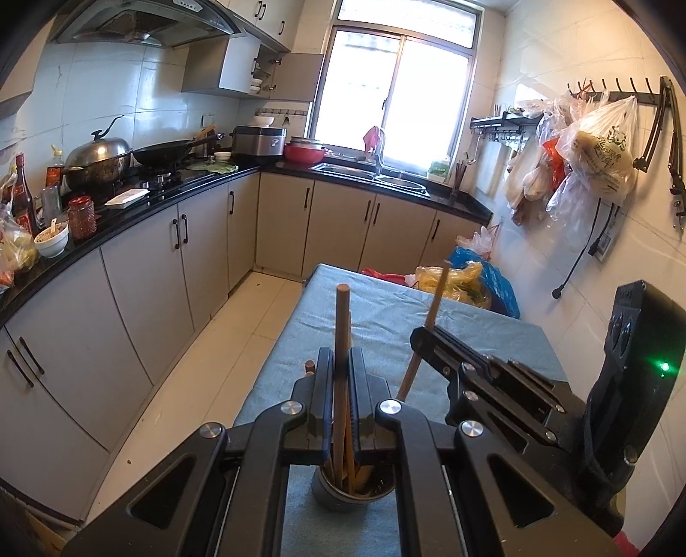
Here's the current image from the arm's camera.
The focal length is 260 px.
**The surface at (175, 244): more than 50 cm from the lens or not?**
yep

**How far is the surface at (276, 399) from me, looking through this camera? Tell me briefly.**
Somewhere near 34.1 cm.

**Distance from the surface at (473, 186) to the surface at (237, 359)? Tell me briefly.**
I get 192.5 cm.

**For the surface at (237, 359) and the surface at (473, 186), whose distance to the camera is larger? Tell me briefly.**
The surface at (473, 186) is further.

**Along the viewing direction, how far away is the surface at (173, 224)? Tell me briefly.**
It's roughly 85.0 cm from the lens.

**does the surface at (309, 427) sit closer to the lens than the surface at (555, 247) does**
yep

